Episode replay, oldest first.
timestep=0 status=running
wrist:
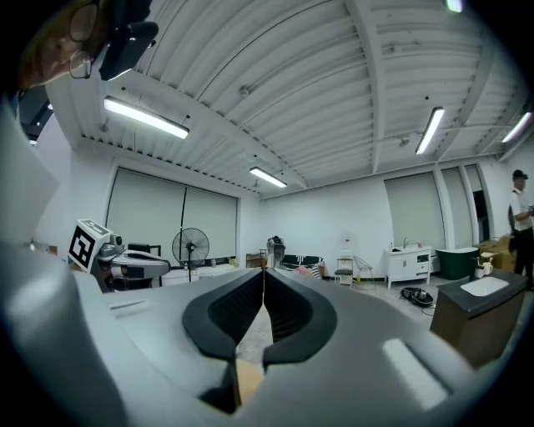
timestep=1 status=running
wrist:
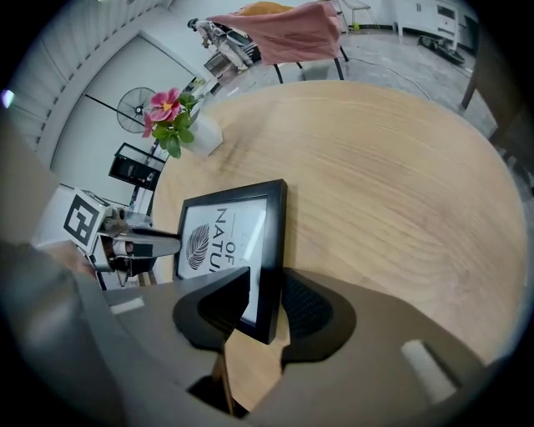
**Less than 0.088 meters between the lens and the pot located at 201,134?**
No

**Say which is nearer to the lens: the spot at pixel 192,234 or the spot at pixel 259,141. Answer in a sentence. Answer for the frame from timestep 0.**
It looks like the spot at pixel 259,141 is nearer.

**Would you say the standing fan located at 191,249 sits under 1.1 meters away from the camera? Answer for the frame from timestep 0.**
No

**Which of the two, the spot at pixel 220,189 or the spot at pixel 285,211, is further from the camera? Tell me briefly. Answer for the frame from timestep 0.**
Probably the spot at pixel 285,211.

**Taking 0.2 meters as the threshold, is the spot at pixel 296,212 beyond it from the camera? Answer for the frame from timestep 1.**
No

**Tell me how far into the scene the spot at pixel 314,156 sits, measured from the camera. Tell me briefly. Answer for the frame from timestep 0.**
About 2.47 meters.

